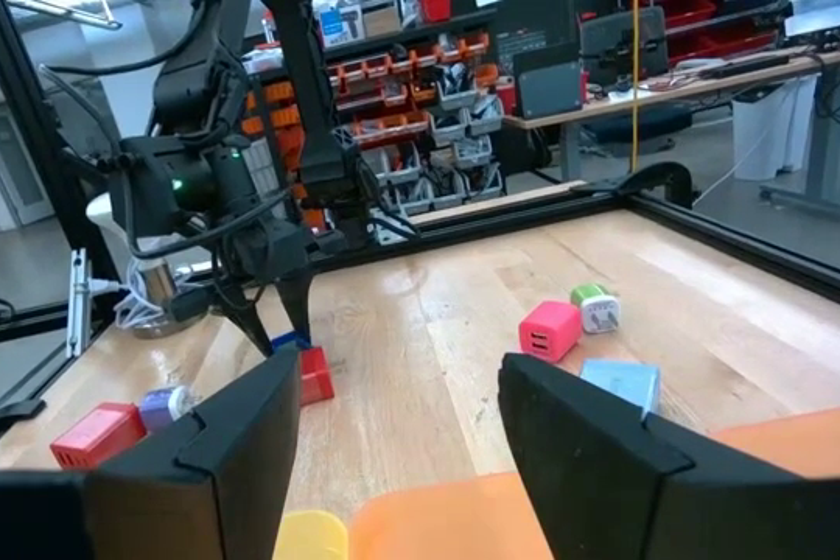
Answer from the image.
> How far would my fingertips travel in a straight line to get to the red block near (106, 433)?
about 14.1 in
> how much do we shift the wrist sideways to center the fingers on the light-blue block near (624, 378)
right: 6.2 in
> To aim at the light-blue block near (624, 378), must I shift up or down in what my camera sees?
down
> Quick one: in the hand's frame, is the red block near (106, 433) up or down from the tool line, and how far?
down: 7.5 in
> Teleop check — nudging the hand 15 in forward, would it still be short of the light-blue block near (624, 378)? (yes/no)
no
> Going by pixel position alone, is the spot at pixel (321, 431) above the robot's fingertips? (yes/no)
no
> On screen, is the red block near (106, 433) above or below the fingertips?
below
